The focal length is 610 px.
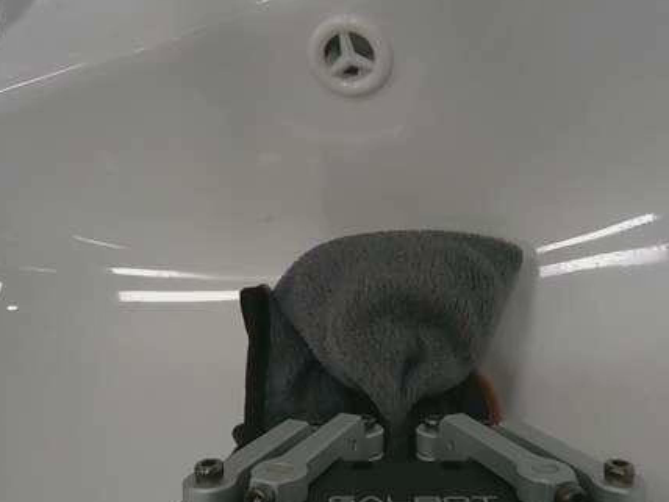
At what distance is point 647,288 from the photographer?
203 millimetres

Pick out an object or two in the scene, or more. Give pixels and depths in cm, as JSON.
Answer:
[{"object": "dark grey towel", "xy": [391, 318], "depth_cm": 17.4}]

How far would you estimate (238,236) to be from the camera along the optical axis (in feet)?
0.850

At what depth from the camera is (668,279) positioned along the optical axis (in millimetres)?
200

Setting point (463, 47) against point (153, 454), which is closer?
point (463, 47)

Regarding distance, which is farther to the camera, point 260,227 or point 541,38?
point 260,227

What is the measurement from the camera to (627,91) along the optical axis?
189mm

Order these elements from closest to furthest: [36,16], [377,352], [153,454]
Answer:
[377,352], [153,454], [36,16]

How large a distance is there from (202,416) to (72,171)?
11.8 cm

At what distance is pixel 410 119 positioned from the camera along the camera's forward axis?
214 millimetres

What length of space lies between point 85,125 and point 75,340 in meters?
0.107

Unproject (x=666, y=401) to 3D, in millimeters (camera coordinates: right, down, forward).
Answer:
(107, 48, 189)

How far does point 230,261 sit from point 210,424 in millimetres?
68

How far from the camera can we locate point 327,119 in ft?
0.728

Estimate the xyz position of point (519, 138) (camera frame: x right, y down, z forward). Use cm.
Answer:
(6.4, -3.9, 20.7)

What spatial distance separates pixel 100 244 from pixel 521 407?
0.641 feet

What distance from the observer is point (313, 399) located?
0.181m

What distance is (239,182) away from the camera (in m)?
0.246
